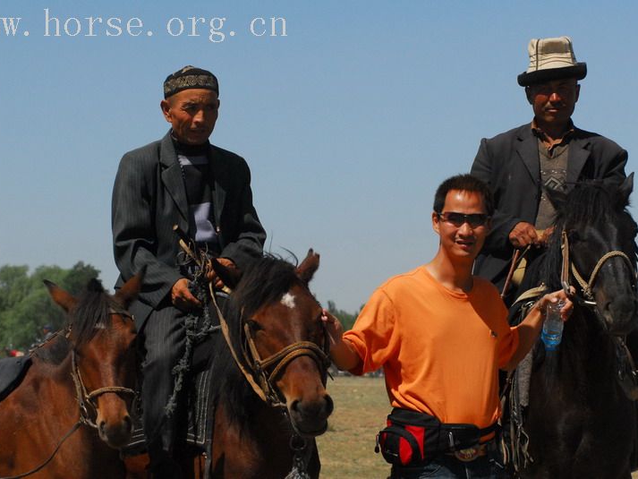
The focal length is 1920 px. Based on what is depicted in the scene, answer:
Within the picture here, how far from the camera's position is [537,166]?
14.1 metres

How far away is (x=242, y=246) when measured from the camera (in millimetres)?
12835

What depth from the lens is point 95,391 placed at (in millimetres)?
11257

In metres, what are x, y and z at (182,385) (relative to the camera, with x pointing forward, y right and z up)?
(11.79, -0.84, -0.90)

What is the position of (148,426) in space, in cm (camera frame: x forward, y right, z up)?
(1199, -107, -117)

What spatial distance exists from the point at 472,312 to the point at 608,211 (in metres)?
3.32

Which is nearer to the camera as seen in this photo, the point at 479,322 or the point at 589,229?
the point at 479,322

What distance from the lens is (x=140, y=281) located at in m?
12.2

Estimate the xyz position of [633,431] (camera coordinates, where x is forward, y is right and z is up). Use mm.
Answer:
(12645, 2073, -1260)

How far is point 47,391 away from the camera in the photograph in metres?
12.2

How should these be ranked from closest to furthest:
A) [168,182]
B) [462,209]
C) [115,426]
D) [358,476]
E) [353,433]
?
[462,209], [115,426], [168,182], [358,476], [353,433]

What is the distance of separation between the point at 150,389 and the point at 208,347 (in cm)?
44

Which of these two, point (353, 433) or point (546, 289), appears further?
point (353, 433)

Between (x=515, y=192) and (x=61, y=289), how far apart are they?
3716mm

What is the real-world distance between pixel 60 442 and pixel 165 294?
1.18 meters

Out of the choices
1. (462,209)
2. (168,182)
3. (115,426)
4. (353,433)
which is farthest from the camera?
(353,433)

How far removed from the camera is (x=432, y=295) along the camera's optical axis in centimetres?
875

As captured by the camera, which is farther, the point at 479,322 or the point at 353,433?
the point at 353,433

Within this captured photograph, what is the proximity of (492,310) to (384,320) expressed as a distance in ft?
2.02

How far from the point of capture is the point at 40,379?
1238 cm

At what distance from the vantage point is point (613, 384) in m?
12.5

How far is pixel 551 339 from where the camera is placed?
34.3ft

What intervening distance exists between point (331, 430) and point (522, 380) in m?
28.0
